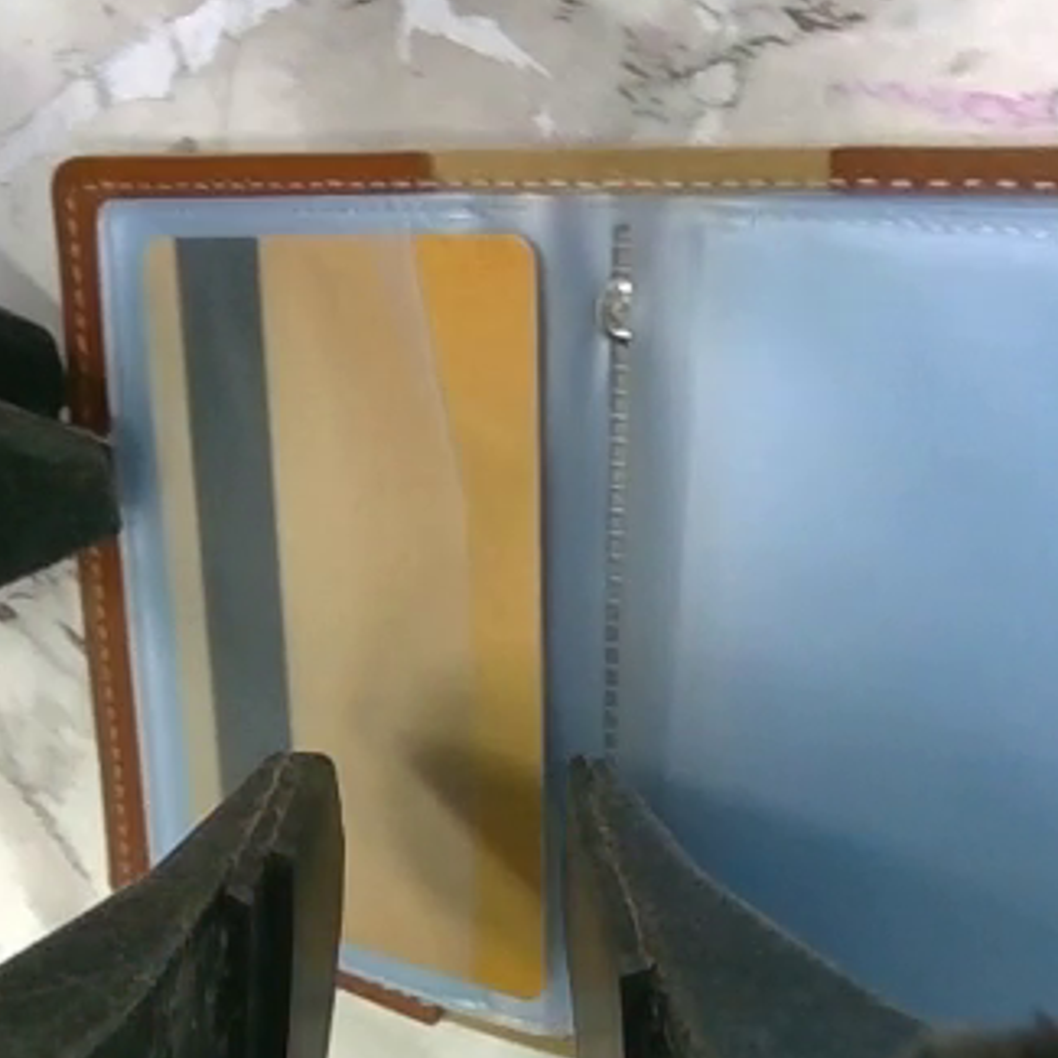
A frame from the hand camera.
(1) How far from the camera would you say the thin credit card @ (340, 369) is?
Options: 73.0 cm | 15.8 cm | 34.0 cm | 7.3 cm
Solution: 15.8 cm
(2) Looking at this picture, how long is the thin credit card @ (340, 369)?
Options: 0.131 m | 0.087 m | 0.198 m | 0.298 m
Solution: 0.087 m
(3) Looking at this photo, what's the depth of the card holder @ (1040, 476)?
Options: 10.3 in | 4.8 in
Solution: 4.8 in
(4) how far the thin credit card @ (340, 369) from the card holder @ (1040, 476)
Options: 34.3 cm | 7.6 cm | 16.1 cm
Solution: 7.6 cm
